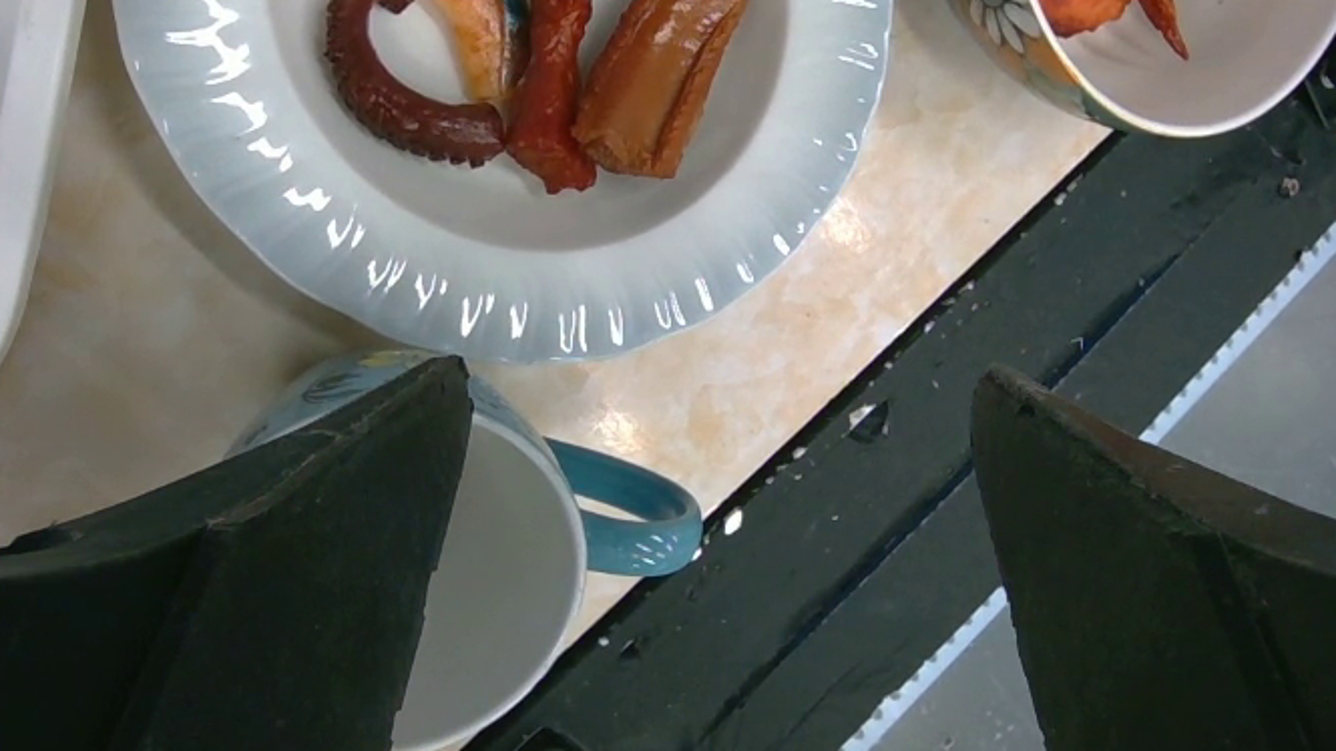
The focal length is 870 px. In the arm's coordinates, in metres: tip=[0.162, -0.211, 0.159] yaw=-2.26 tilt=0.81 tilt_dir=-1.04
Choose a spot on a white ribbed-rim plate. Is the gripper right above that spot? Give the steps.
White ribbed-rim plate: at (487, 270)
Going straight down, the gripper lands at: (582, 297)
Error right in the image ≈ -0.027 m
Error up in the image ≈ 0.009 m
Image right, in the arm's axes = (cos(yaw), sin(yaw)) = (cos(-2.26), sin(-2.26)) = (-0.636, -0.772)
Image up, in the arm's axes = (-sin(yaw), cos(yaw)) = (0.772, -0.636)
Move = error right * image right + error up * image up = -0.027 * (-0.636, -0.772) + 0.009 * (0.772, -0.636) = (0.024, 0.015) m
New position = tip + move = (0.162, -0.211) + (0.024, 0.015) = (0.186, -0.196) m
Distance to move = sqrt(0.024^2 + 0.015^2) = 0.028 m
Lined up (within 0.02 m)? 0.028 >= 0.02, so no
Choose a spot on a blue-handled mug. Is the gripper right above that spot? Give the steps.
Blue-handled mug: at (523, 545)
Going straight down, the gripper lands at: (582, 297)
Error right in the image ≈ -0.027 m
Error up in the image ≈ -0.048 m
Image right, in the arm's axes = (cos(yaw), sin(yaw)) = (cos(-2.26), sin(-2.26)) = (-0.636, -0.772)
Image up, in the arm's axes = (-sin(yaw), cos(yaw)) = (0.772, -0.636)
Move = error right * image right + error up * image up = -0.027 * (-0.636, -0.772) + (-0.048) * (0.772, -0.636) = (-0.020, 0.051) m
New position = tip + move = (0.162, -0.211) + (-0.020, 0.051) = (0.142, -0.160) m
Distance to move = sqrt((-0.020)^2 + 0.051^2) = 0.055 m
Lined up (within 0.02 m)? 0.055 >= 0.02, so no
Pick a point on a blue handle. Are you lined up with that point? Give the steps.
Blue handle: at (645, 547)
Going straight down, the gripper lands at: (582, 297)
Error right in the image ≈ 0.005 m
Error up in the image ≈ -0.057 m
Image right, in the arm's axes = (cos(yaw), sin(yaw)) = (cos(-2.26), sin(-2.26)) = (-0.636, -0.772)
Image up, in the arm's axes = (-sin(yaw), cos(yaw)) = (0.772, -0.636)
Move = error right * image right + error up * image up = 0.005 * (-0.636, -0.772) + (-0.057) * (0.772, -0.636) = (-0.047, 0.032) m
New position = tip + move = (0.162, -0.211) + (-0.047, 0.032) = (0.115, -0.179) m
Distance to move = sqrt((-0.047)^2 + 0.032^2) = 0.057 m
Lined up (within 0.02 m)? 0.057 >= 0.02, so no
